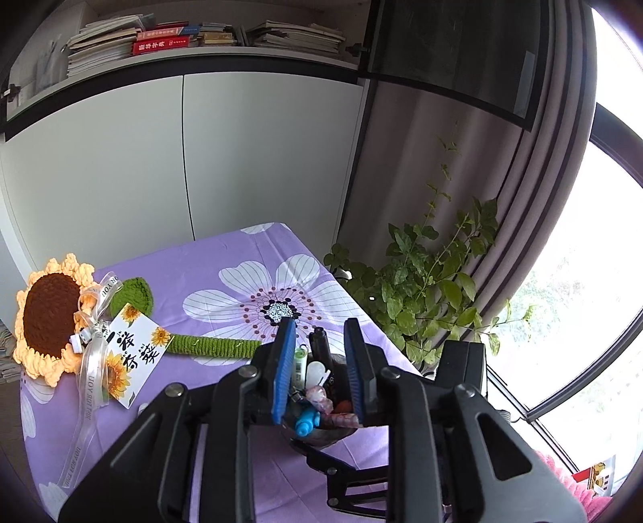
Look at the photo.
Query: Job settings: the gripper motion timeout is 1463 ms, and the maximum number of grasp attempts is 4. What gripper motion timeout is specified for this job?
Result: The gripper motion timeout is 1463 ms.
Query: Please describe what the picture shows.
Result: A black gripper with blue-tipped fingers is positioned over a container of small items on a table that also holds a crocheted sunflower, with white cabinets, a green plant and a curtained window behind.
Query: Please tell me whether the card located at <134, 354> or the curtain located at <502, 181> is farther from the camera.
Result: Looks like the curtain.
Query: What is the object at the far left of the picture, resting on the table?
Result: It is a crocheted sunflower with yellow-orange petals, a brown centre and a green stem.
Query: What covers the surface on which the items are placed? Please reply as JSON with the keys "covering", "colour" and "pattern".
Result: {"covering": "tablecloth", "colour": "purple", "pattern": "large flowers"}
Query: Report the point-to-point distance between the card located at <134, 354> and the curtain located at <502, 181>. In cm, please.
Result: Estimated: 78.1 centimeters.
